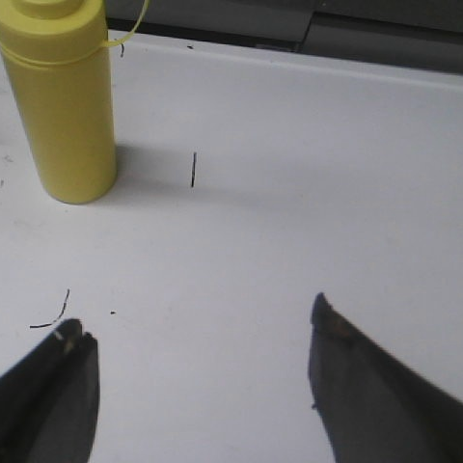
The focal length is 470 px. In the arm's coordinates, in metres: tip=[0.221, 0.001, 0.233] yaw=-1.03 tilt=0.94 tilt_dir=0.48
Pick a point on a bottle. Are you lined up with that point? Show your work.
Bottle: at (52, 40)
Where the gripper would land, going straight down: (175, 462)
Offset right in the image ≈ -0.072 m
Offset up in the image ≈ 0.179 m
Image right, in the arm's axes = (cos(yaw), sin(yaw)) = (cos(-1.03), sin(-1.03)) = (0.515, -0.857)
Image up, in the arm's axes = (-sin(yaw), cos(yaw)) = (0.857, 0.515)
Move = offset right × image right + offset up × image up = -0.072 × (0.515, -0.857) + 0.179 × (0.857, 0.515) = (0.116, 0.154) m
New position = tip + move = (0.221, 0.001) + (0.116, 0.154) = (0.337, 0.155) m
Length of the move = √(0.116² + 0.154²) = 0.193 m
Lined up (within 0.02 m)? 0.193 ≥ 0.02, so no
